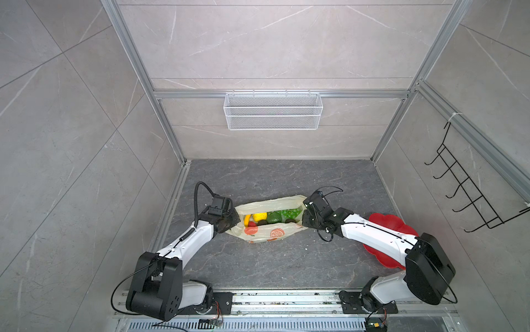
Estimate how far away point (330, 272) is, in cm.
82.5
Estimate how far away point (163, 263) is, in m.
0.455
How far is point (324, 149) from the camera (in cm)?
122.8
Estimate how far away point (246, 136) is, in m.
1.151
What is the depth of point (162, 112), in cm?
99.1
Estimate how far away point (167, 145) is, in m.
1.110
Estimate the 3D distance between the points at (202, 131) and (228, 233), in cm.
58.5
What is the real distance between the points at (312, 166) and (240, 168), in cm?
42.6
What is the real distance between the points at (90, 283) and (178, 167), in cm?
72.9
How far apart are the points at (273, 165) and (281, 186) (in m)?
0.160
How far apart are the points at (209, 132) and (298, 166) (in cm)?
54.5
